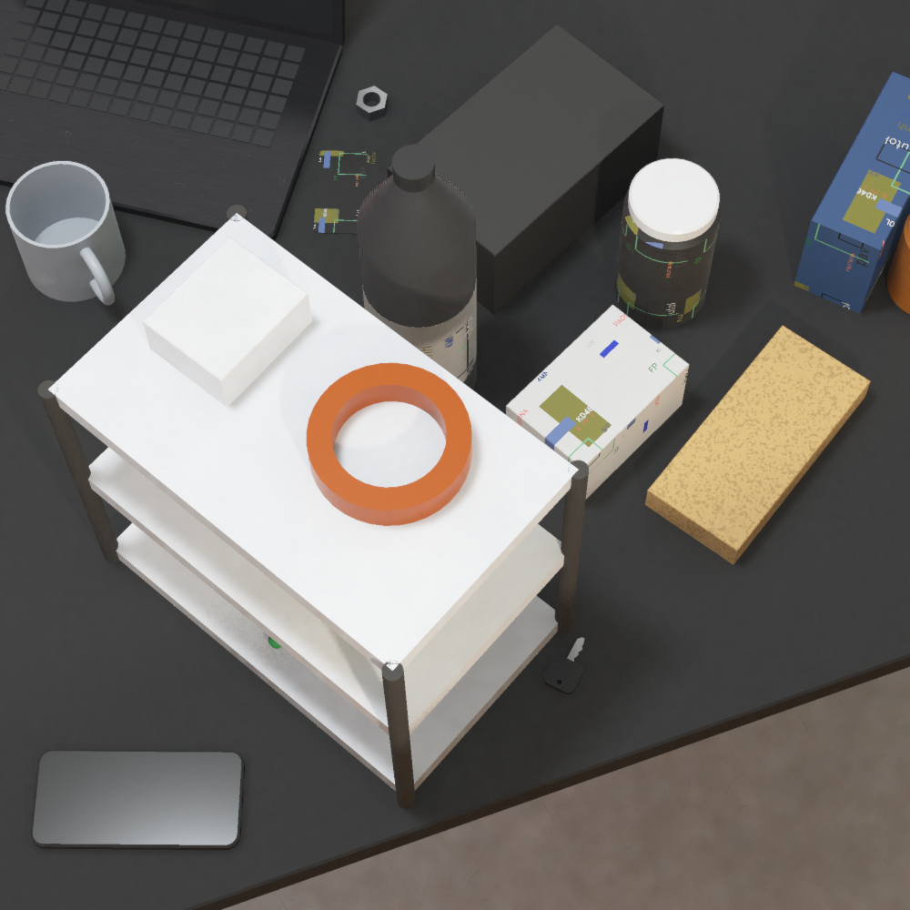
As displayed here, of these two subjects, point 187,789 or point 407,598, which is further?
point 187,789

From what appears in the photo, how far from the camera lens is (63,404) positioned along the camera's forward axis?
140.7 cm

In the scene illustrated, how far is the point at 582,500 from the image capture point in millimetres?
1404

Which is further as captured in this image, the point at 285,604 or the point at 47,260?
the point at 47,260

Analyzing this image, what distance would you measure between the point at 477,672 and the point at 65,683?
0.322 metres

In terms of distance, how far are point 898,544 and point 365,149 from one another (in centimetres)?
58.1

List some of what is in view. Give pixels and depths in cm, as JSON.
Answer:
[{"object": "nut", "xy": [371, 110], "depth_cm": 183.0}, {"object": "bottle", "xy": [422, 261], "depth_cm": 149.2}]

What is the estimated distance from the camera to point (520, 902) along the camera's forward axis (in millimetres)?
2359

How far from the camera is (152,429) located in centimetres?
139.1

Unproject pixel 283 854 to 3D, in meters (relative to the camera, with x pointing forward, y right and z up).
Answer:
(1.545, -0.129, -0.299)

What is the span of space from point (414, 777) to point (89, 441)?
40.0 centimetres

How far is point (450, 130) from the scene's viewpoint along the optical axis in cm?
172.0

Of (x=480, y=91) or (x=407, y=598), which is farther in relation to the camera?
(x=480, y=91)

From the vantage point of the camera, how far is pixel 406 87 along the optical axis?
1.857m

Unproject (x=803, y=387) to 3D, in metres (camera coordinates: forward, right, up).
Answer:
(1.684, 0.284, 0.055)

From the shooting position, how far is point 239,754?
61.90 inches

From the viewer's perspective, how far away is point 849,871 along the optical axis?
93.36 inches

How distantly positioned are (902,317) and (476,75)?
0.440m
